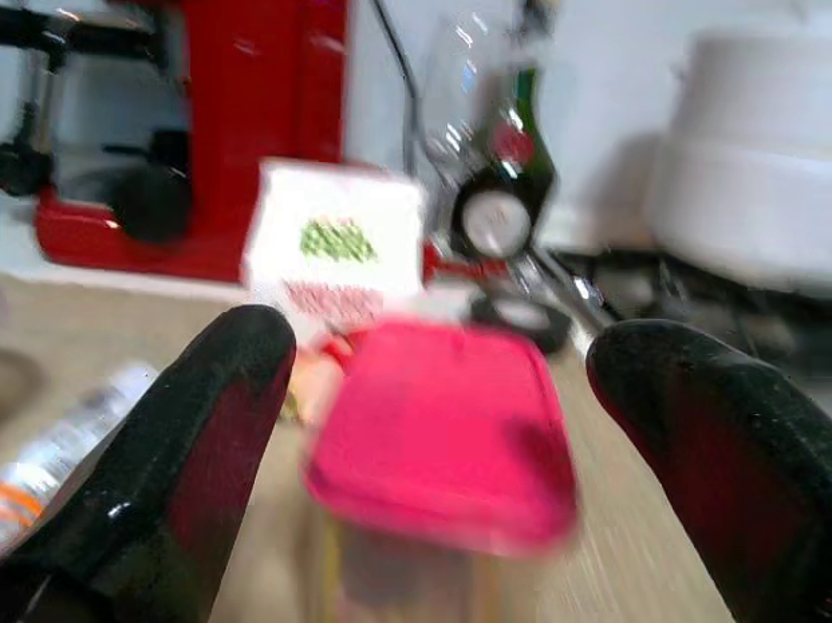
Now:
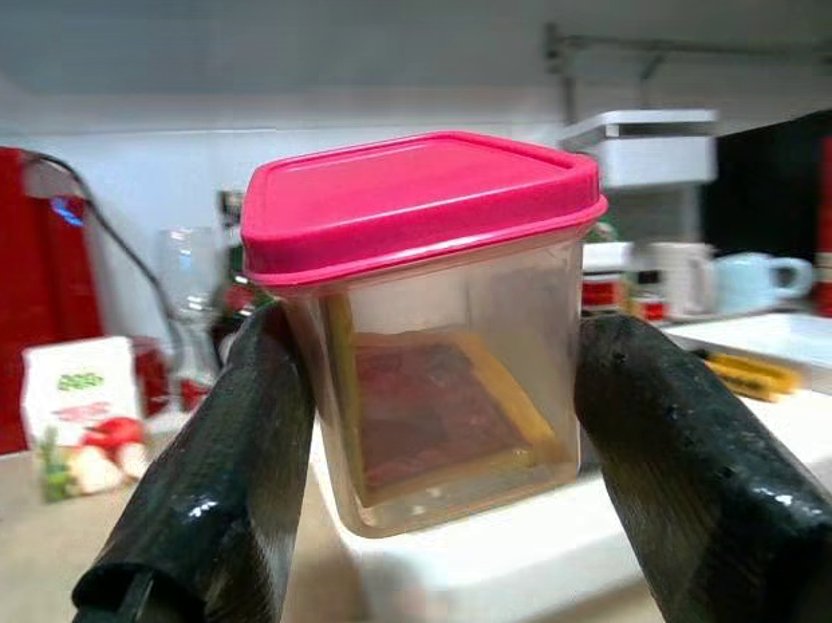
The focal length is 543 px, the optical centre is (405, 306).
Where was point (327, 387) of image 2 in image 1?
moved
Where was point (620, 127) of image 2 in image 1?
out of view
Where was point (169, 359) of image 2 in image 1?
hidden
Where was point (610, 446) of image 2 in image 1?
on the gripper
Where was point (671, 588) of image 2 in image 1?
on the gripper
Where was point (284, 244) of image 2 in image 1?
moved
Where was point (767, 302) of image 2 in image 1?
out of view
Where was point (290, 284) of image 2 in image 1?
moved
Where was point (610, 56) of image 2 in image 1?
out of view
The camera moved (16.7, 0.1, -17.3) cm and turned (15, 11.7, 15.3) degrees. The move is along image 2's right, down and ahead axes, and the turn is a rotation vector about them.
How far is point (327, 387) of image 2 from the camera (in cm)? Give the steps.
Match in image 1: it moved, so can't triangulate
Depth by eye ≈ 9.0 cm
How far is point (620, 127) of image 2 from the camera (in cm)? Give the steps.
Match in image 1: out of view, so can't triangulate
Depth by eye ≈ 79.1 cm
